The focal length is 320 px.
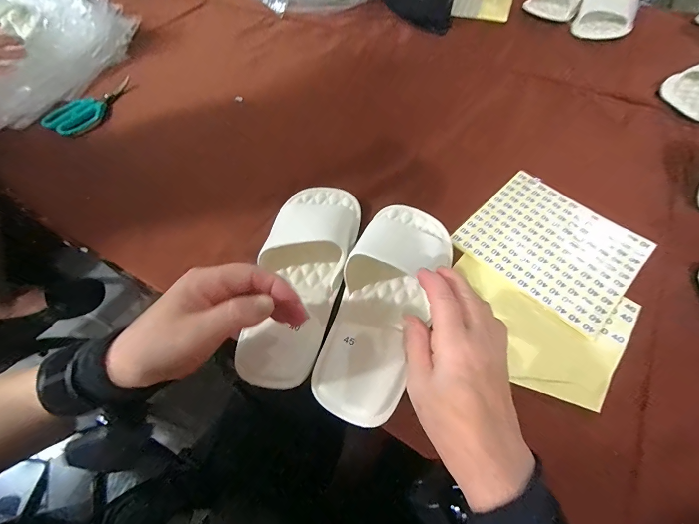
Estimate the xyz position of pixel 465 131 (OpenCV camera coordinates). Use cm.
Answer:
(17.8, -20.0, 49.4)

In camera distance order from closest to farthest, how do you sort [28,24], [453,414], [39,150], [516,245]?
1. [453,414]
2. [516,245]
3. [39,150]
4. [28,24]

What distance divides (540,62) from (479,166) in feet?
1.002

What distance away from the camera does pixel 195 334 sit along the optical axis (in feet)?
0.700

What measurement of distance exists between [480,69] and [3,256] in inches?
34.28

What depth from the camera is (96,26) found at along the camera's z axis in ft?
1.956

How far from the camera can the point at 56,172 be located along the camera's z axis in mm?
502

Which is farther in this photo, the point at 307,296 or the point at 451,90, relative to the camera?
the point at 451,90

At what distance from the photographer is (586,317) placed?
0.319m

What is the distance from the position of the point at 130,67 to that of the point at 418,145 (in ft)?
1.847

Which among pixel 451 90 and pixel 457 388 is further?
pixel 451 90

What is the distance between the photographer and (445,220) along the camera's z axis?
391 mm

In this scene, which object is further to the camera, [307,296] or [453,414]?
[307,296]

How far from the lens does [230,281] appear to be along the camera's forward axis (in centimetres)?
23.0

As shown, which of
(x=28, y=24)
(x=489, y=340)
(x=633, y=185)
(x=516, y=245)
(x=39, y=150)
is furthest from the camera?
(x=28, y=24)

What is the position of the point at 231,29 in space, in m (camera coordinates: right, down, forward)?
(-0.238, -0.469, 0.649)

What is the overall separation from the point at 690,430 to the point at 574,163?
1.077ft

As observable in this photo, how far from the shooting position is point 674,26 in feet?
2.033

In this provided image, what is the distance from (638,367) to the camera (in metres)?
0.291

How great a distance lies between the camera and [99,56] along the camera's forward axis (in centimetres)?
60.3

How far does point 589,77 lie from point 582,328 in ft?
1.570

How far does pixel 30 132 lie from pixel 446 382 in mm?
719

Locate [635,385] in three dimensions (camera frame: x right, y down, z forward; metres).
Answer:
(0.252, 0.109, 0.284)
